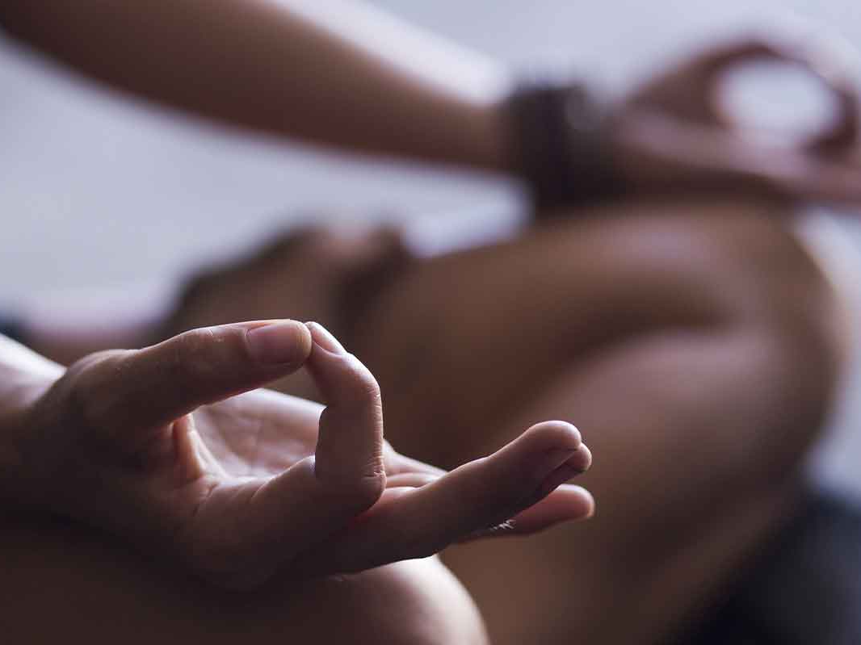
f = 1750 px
**Question:** Report the depth value at the dark wristband at (x=560, y=146). Answer in millimetres.
**Answer:** Roughly 848 mm from the viewpoint.

